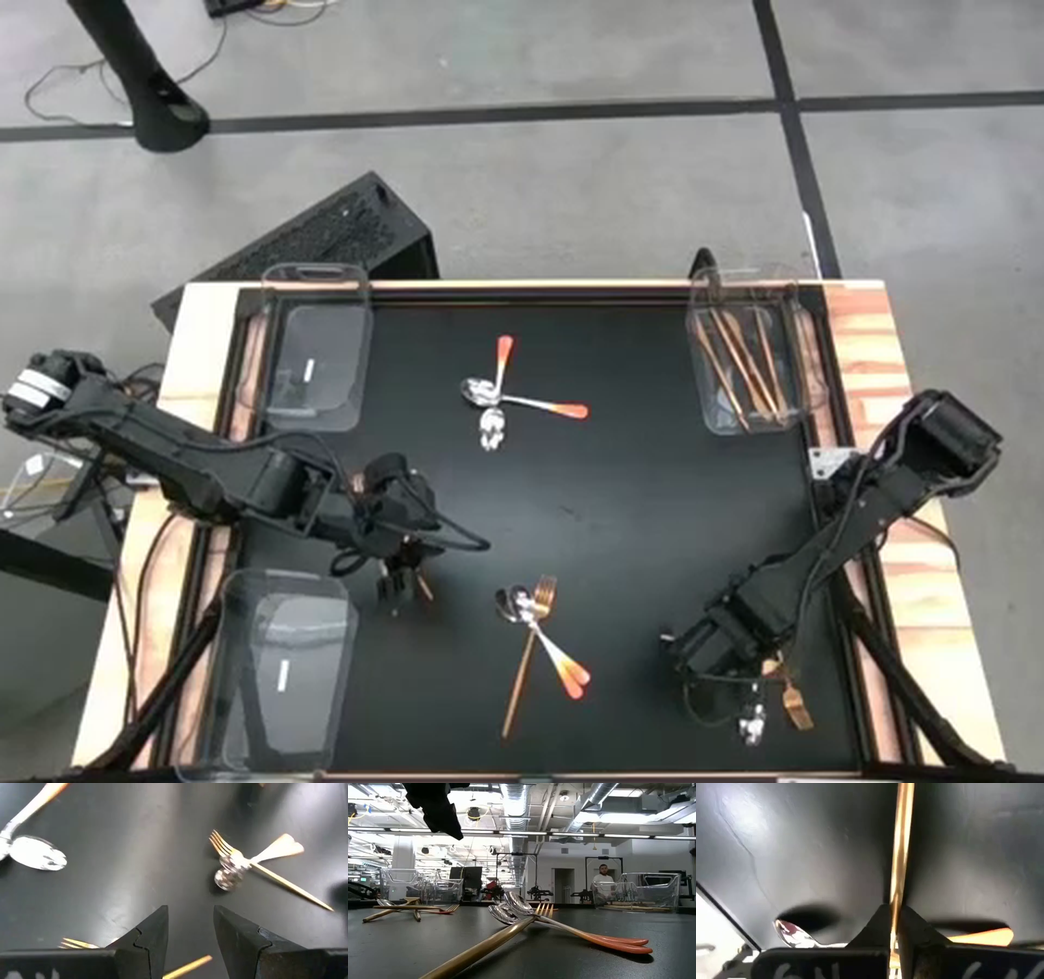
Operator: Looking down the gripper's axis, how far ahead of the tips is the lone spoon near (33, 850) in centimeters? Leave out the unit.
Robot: 14.2
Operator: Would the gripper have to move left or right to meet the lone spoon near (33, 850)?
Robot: left
